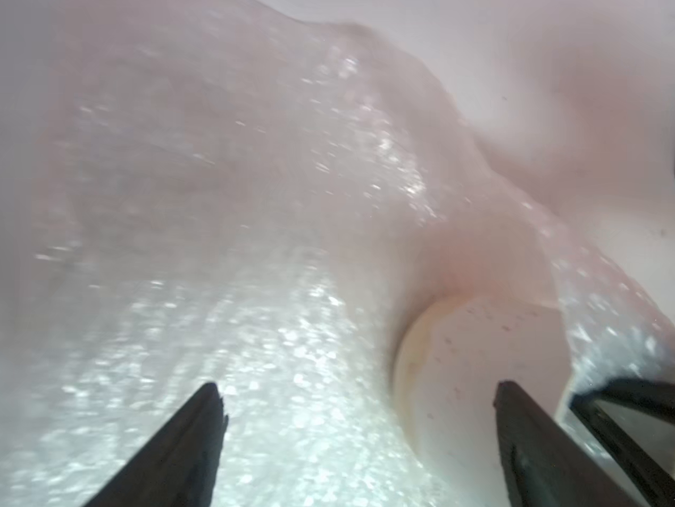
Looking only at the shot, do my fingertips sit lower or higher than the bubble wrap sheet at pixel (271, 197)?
Lower.
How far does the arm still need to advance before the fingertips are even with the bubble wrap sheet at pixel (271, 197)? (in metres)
0.086m.
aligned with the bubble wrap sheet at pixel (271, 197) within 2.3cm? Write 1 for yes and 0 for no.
0
